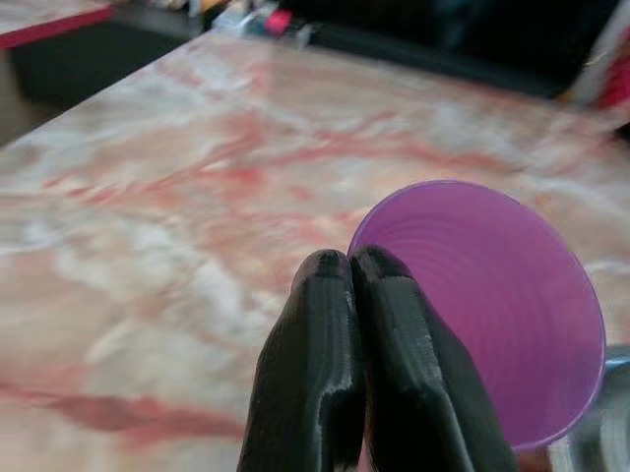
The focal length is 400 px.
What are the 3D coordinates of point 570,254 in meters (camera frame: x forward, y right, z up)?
(0.128, 0.082, -0.006)

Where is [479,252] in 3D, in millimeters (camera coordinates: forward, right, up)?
(152, 62, -6)

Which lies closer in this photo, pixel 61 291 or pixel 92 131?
pixel 61 291

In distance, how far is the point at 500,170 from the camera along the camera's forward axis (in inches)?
18.76

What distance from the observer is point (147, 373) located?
0.205m

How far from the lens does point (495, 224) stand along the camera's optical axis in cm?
14.4

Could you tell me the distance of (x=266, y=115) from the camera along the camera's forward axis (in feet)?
1.574

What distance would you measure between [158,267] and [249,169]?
0.483 ft

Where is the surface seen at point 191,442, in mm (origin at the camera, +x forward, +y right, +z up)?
(183, -57, -94)

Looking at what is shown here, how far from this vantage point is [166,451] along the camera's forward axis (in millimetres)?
178

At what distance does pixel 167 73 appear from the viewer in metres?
0.534

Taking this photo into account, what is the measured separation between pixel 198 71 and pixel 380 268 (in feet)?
1.851

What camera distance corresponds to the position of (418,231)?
0.499 feet

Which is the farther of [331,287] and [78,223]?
[78,223]

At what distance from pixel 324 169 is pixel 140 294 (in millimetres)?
220

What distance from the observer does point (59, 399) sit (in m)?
0.188

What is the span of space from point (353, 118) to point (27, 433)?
454 mm

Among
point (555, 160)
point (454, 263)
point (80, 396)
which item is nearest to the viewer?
point (454, 263)

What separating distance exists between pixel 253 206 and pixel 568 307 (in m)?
0.247

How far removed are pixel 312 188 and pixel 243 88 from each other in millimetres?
247

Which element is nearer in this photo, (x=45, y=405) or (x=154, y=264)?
(x=45, y=405)

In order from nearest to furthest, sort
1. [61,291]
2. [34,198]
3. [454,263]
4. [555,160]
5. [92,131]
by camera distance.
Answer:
[454,263] < [61,291] < [34,198] < [92,131] < [555,160]

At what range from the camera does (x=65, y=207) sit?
0.959 ft
